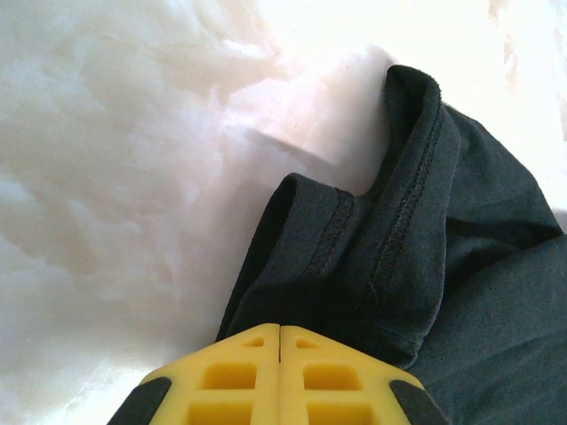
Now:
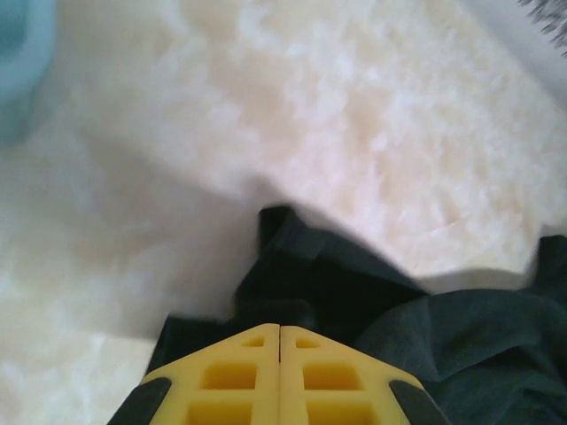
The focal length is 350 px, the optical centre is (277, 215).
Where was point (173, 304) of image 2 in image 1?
[282, 164]
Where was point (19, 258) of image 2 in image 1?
[91, 54]
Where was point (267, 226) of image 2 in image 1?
[393, 88]
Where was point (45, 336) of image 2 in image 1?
[126, 173]
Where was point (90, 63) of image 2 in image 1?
out of view
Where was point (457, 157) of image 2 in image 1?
out of view
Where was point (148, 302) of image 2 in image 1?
[254, 155]
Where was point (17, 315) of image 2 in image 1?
[89, 135]
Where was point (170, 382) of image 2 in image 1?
on the gripper
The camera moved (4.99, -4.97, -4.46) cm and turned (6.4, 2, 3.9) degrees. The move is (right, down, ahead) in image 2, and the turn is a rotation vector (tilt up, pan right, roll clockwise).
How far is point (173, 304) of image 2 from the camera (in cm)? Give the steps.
Same point in image 1: (282, 164)
Lens distortion: small
Without the rotation = (282, 164) rotated by (-6.4, -2, -3.9) degrees = (268, 204)
Parallax in y = 204 - 304 = -100 px
Pixels from centre = 204 - 215 = -11 px
Depth = (focal length × move down - pixels from centre × move ahead) / parallax = (350 × (-4.97) - (-11) × (-4.46)) / (-100) = (-1739.5 - 49.06) / (-100) = -1788.56 / (-100) = 17.9 cm
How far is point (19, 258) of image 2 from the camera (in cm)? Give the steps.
Same point in image 1: (91, 54)
Lens distortion: small
Without the rotation = (91, 54) rotated by (-6.4, -2, -3.9) degrees = (74, 109)
Parallax in y = 109 - 258 = -149 px
Pixels from centre = 109 - 215 = -106 px
Depth = (focal length × move down - pixels from centre × move ahead) / parallax = (350 × (-4.97) - (-106) × (-4.46)) / (-149) = (-1739.5 - 472.76) / (-149) = -2212.26 / (-149) = 14.8 cm
